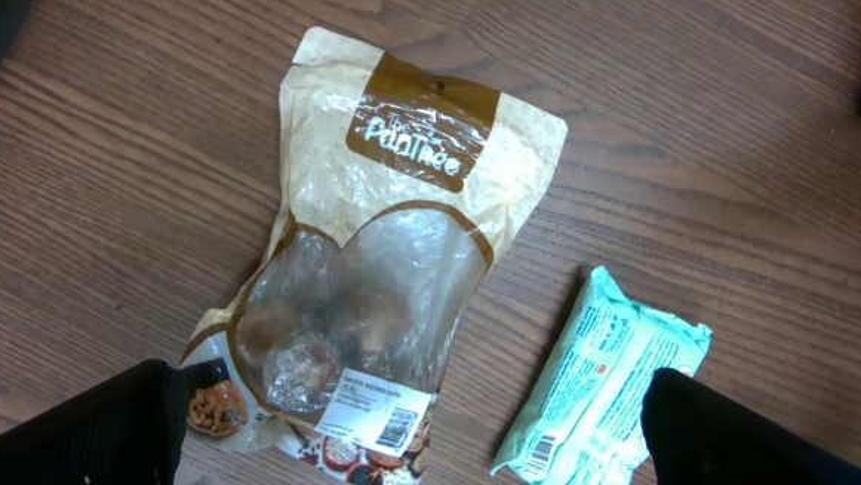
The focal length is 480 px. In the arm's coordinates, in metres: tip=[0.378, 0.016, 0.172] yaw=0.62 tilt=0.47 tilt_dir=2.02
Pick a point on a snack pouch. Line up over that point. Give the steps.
Snack pouch: pixel (420, 153)
Going straight down, the gripper lands at: (383, 288)
Error right in the picture: about 0.019 m
Error up in the picture: about 0.070 m
Picture right, in the arm's axes = (cos(yaw), sin(yaw)) = (cos(0.62), sin(0.62)) = (0.814, 0.581)
Picture up, in the arm's axes = (-sin(yaw), cos(yaw)) = (-0.581, 0.814)
Move = error right * picture right + error up * picture up = 0.019 * (0.814, 0.581) + 0.070 * (-0.581, 0.814) = (-0.025, 0.068) m
New position = tip + move = (0.378, 0.016) + (-0.025, 0.068) = (0.353, 0.084) m
Length of the move = sqrt((-0.025)^2 + 0.068^2) = 0.072 m
Lined up before moving (within 0.02 m)? 0.072 >= 0.02, so no
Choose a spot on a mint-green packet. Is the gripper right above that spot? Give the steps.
Mint-green packet: pixel (575, 442)
Going straight down, the gripper lands at: (383, 288)
Error right in the picture: about 0.106 m
Error up in the picture: about -0.086 m
Picture right, in the arm's axes = (cos(yaw), sin(yaw)) = (cos(0.62), sin(0.62)) = (0.814, 0.581)
Picture up, in the arm's axes = (-sin(yaw), cos(yaw)) = (-0.581, 0.814)
Move = error right * picture right + error up * picture up = 0.106 * (0.814, 0.581) + (-0.086) * (-0.581, 0.814) = (0.136, -0.008) m
New position = tip + move = (0.378, 0.016) + (0.136, -0.008) = (0.514, 0.008) m
Length of the move = sqrt(0.136^2 + (-0.008)^2) = 0.136 m
Lined up (within 0.02 m)? 0.136 >= 0.02, so no
